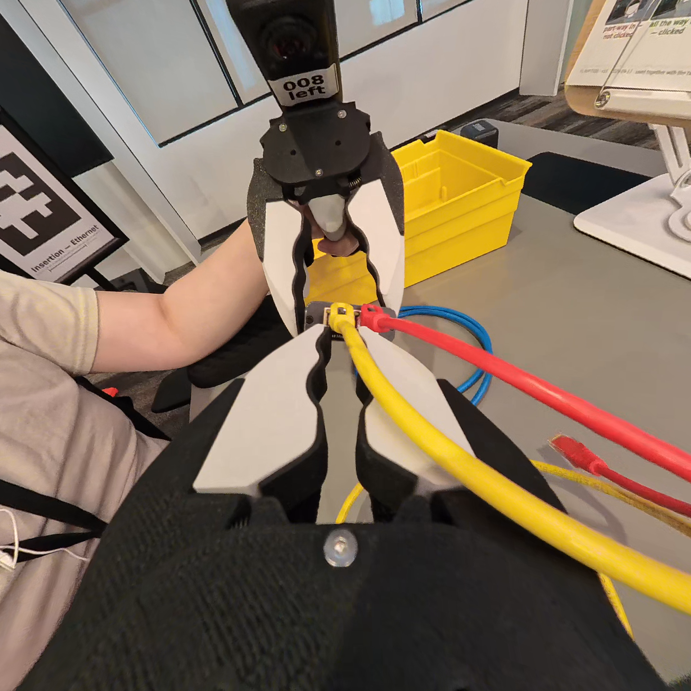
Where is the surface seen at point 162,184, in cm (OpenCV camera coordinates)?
(-148.2, -130.4, 235.3)

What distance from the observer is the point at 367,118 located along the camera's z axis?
0.19m

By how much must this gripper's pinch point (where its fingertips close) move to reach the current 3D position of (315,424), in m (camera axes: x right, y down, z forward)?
(-0.007, 0.028, -0.066)

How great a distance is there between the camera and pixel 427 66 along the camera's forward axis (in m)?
2.42

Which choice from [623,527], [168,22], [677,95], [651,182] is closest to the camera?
[623,527]

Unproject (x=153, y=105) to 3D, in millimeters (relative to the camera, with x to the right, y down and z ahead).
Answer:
(-1388, -1728, 2092)

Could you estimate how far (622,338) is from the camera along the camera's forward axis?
0.27 meters

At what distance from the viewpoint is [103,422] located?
34.1 cm

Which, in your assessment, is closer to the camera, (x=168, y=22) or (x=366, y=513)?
(x=366, y=513)

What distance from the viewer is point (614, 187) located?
40.2 cm

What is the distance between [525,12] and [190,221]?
329.7 cm

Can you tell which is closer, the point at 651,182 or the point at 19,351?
the point at 19,351

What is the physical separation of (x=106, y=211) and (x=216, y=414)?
2916 millimetres

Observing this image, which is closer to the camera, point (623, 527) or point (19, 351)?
point (623, 527)

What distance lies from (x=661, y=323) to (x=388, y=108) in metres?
3.03

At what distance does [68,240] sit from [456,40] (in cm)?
320.0

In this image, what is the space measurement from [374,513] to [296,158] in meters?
0.27

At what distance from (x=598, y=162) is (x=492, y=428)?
1.960 ft

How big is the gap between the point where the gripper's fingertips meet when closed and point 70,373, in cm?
37.5

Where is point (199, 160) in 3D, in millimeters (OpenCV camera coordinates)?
(-1173, -1485, 2330)

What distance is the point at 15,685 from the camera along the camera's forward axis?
0.21m

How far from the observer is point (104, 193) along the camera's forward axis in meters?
2.11

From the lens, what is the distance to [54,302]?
0.30 m

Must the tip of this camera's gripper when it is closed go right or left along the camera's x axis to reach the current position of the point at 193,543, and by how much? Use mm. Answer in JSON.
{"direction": "left", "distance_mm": 27}

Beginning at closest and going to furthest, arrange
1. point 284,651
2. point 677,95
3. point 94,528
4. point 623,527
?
point 284,651 < point 623,527 < point 677,95 < point 94,528

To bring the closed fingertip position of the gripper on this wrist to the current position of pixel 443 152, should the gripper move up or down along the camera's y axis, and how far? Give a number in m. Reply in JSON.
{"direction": "up", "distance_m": 0.298}

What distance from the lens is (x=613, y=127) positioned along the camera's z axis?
1888mm
